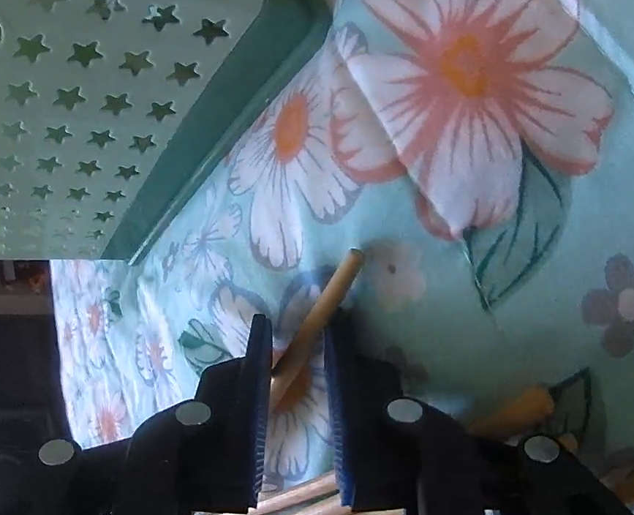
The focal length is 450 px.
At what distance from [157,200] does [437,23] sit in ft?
0.460

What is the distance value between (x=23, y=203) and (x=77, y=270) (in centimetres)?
15.5

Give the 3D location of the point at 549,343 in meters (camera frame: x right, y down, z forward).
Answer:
(0.044, 0.017, 0.076)

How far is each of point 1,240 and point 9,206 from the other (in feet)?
0.105

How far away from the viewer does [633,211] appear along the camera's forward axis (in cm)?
6.5

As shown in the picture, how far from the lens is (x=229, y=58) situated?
126mm

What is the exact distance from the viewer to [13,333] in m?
1.180

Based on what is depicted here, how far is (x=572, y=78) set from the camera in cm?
7.1

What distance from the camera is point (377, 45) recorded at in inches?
3.88

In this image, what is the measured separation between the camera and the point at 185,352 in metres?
0.166

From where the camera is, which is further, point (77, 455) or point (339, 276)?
point (339, 276)

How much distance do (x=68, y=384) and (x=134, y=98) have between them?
0.289m

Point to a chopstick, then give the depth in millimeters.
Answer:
(320, 311), 108 millimeters

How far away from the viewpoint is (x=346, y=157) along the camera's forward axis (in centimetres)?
10.4

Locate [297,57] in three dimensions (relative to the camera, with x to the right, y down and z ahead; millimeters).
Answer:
(-5, -58, 122)

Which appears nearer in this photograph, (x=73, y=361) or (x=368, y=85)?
(x=368, y=85)

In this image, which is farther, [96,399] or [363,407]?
[96,399]

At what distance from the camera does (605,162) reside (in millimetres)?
69
